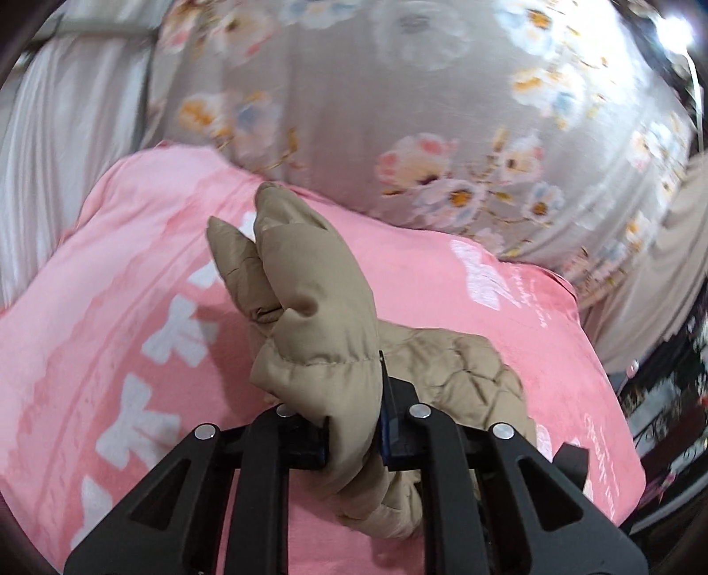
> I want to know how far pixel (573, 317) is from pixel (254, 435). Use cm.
approximately 113 centimetres
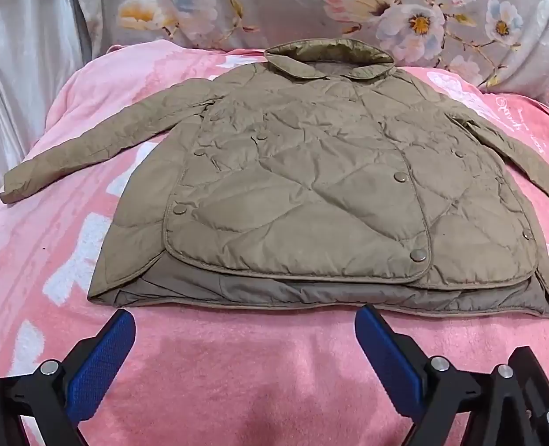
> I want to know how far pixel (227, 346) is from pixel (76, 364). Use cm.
approximately 13 centimetres
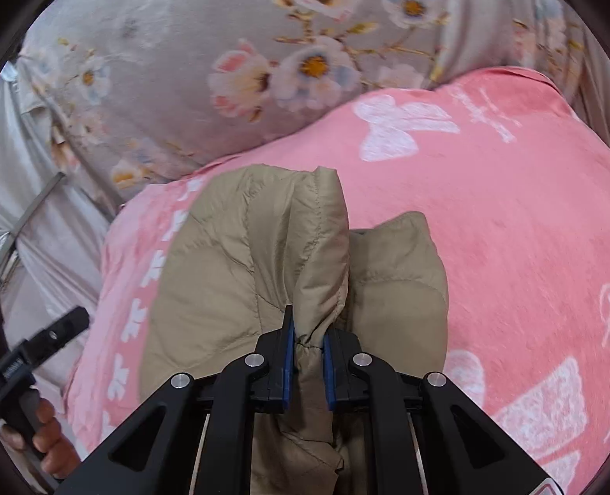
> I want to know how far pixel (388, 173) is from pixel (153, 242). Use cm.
approximately 65 centimetres
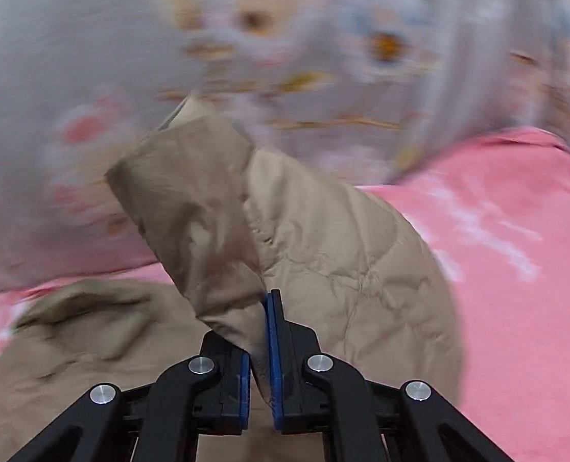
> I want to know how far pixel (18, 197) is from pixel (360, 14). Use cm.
approximately 58 centimetres
